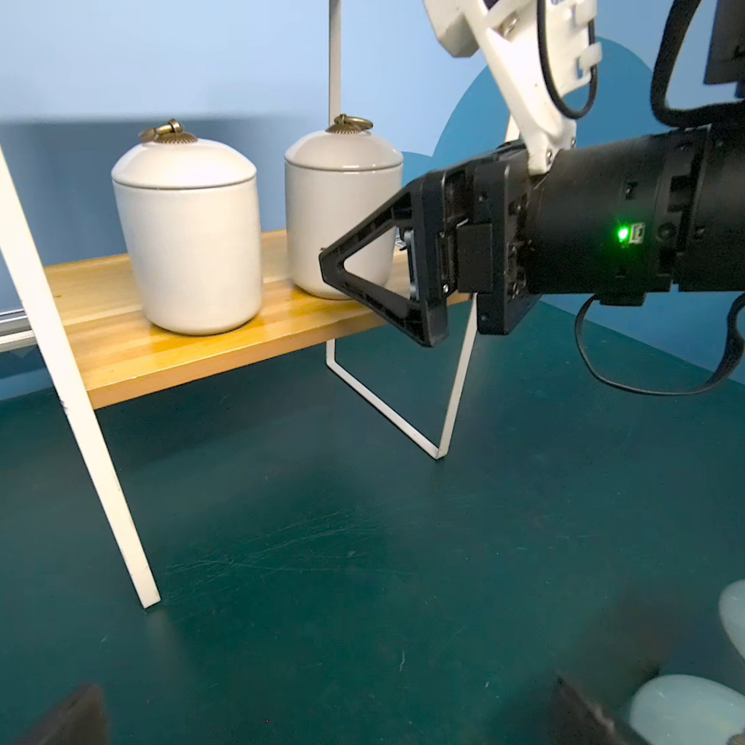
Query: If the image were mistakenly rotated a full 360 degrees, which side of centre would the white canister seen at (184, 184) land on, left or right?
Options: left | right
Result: left
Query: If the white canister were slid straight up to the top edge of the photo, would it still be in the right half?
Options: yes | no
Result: no
